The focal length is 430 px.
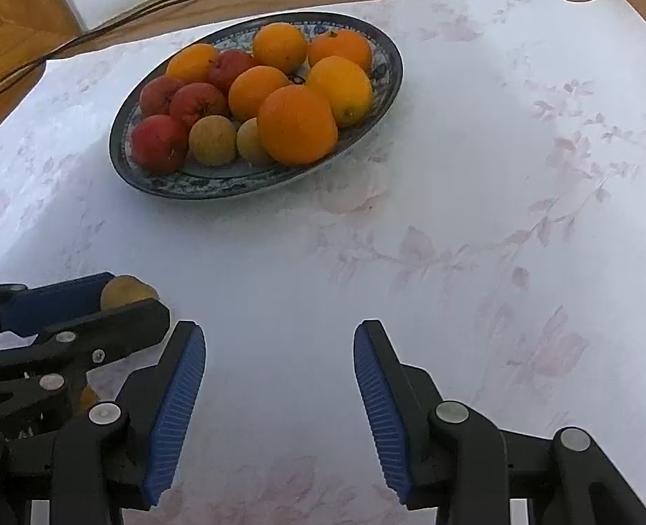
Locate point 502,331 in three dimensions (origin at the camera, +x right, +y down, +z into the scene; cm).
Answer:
(6.5, 2.6, 14.4)

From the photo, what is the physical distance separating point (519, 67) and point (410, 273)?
0.155m

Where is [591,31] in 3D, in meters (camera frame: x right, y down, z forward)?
(0.195, -0.154, 0.224)

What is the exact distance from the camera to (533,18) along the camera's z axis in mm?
247

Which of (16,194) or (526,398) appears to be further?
(16,194)

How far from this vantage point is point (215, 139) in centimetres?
19.6

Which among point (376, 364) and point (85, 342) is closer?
point (376, 364)

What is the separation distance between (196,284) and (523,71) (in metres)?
0.215

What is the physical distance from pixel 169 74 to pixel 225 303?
0.159 metres

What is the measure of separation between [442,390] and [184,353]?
86mm

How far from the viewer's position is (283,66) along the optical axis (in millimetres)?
235

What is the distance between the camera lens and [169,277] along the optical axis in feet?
0.608

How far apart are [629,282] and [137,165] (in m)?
0.237

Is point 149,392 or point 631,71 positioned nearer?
point 149,392

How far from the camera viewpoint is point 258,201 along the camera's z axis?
7.90 inches

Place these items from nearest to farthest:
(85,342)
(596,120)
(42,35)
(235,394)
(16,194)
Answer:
(85,342) → (235,394) → (596,120) → (16,194) → (42,35)

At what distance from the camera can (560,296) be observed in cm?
14.5

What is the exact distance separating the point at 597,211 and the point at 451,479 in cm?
14.3

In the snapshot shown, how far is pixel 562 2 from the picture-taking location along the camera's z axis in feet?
0.847

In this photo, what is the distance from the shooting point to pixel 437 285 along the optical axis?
16.0cm

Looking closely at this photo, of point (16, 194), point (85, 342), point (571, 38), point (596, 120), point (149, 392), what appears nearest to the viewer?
point (149, 392)

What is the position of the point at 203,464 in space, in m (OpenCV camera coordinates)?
(-0.041, 0.074, 0.138)

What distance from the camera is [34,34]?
405 millimetres
